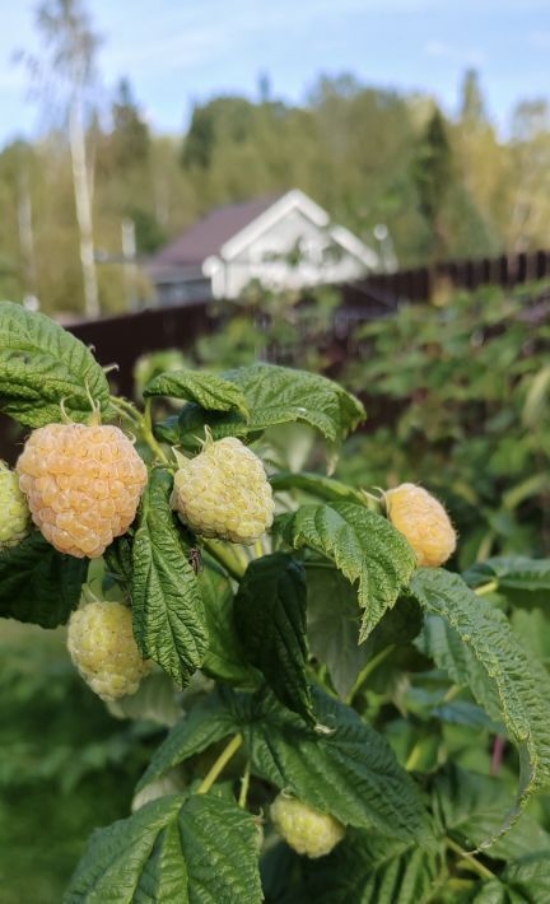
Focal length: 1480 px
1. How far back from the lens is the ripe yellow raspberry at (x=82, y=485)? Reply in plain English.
Depth: 10.4 in.
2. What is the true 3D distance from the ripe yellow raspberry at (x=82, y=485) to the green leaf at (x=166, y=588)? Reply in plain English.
Somewhere around 0.9 in.
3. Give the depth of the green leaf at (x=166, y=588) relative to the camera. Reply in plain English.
Maybe 10.4 in.
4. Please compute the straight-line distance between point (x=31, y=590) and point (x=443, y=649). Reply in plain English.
That's roughly 3.1 in.
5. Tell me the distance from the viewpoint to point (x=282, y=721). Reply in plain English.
It's roughly 10.9 in from the lens.
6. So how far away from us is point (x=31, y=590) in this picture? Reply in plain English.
Maybe 10.8 in.
